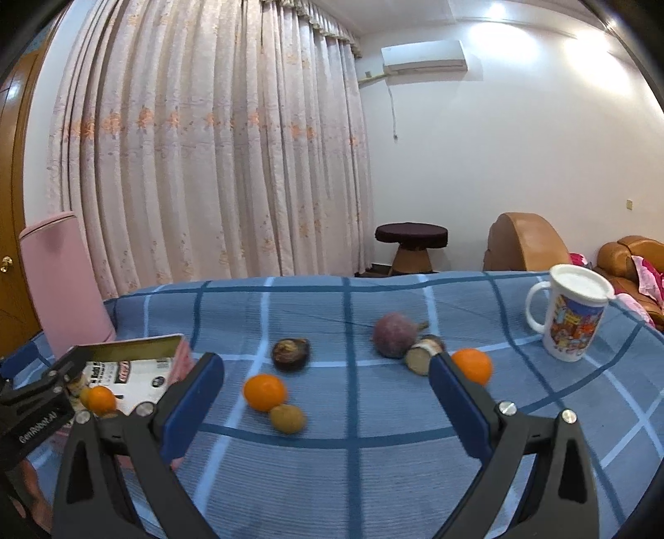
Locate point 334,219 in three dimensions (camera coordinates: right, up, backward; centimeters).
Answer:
(8.6, 52.9, -202.3)

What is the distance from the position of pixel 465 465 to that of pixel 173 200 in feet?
4.00

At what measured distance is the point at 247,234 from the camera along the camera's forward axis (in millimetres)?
1337

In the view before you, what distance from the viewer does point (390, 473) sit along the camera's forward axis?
0.458 feet

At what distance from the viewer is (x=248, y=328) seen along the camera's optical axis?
0.31 m

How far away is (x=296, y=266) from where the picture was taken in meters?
1.65

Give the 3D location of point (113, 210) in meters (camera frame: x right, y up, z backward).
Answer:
(-0.807, 0.285, -0.695)

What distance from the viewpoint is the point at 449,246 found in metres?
2.25

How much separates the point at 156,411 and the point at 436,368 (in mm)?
109

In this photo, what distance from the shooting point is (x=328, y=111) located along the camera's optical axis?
1709 millimetres

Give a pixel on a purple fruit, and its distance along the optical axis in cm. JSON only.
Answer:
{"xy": [394, 335], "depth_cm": 24.7}

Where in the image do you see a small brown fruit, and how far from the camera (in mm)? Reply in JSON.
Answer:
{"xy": [287, 418], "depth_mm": 180}

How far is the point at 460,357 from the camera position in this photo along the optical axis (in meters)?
0.21

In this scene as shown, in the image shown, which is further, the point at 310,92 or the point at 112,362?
the point at 310,92

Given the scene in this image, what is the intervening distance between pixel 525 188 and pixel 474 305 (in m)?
2.29

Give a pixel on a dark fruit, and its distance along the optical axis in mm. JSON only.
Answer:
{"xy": [291, 353], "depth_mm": 257}

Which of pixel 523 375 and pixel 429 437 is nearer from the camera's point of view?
pixel 429 437

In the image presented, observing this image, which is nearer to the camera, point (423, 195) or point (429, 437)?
point (429, 437)

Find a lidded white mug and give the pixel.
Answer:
(571,315)

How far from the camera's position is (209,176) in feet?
3.43
